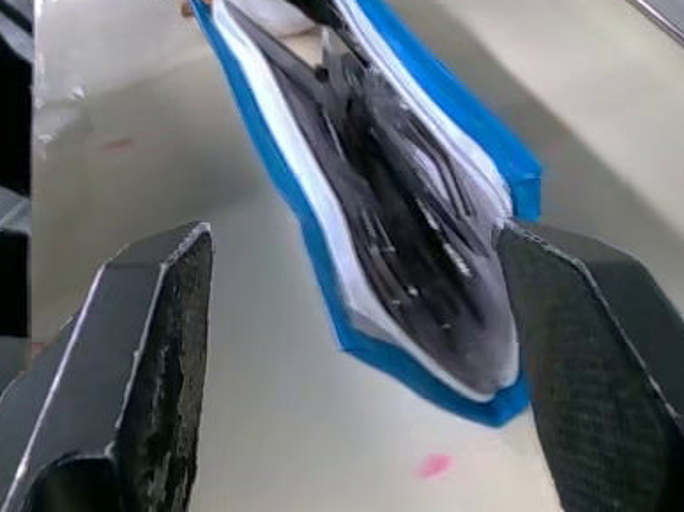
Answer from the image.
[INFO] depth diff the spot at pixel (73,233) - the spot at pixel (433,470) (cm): 9.4
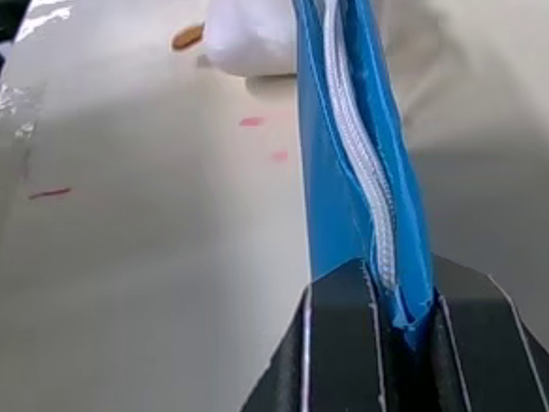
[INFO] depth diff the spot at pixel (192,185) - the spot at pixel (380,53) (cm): 13.5
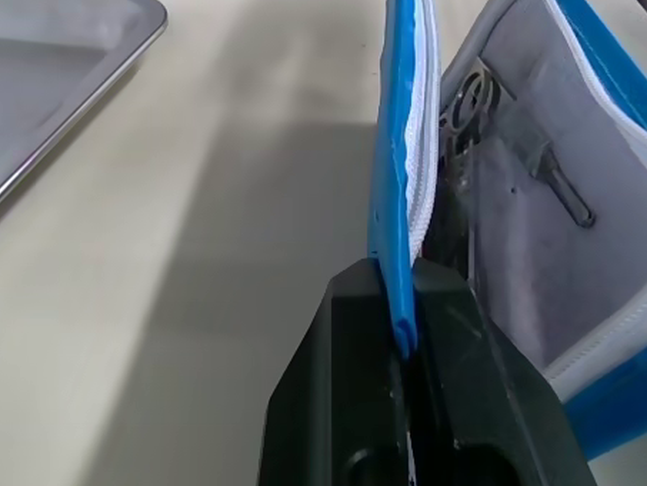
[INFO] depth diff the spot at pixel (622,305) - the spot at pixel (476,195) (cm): -6.4
